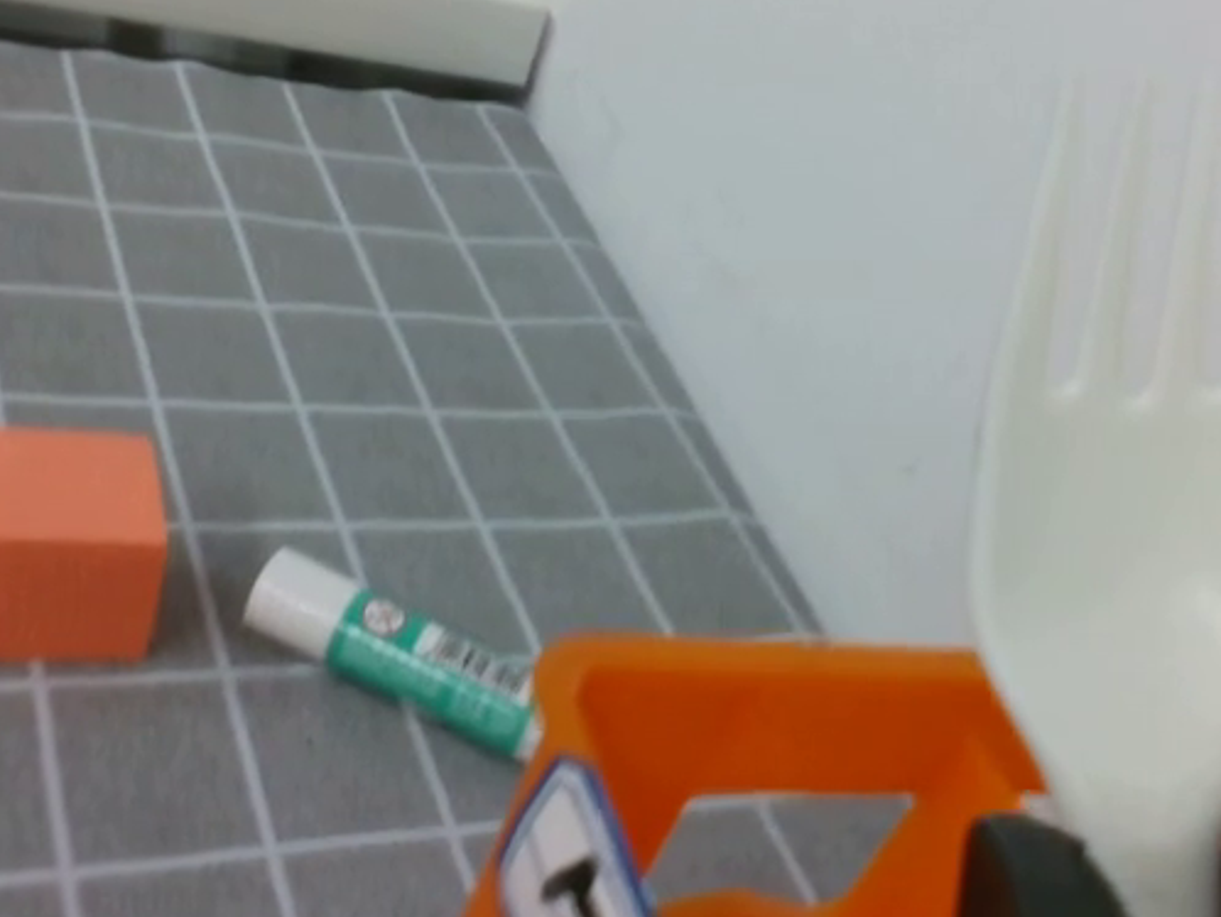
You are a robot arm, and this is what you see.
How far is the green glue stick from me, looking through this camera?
Estimated at 35 cm.
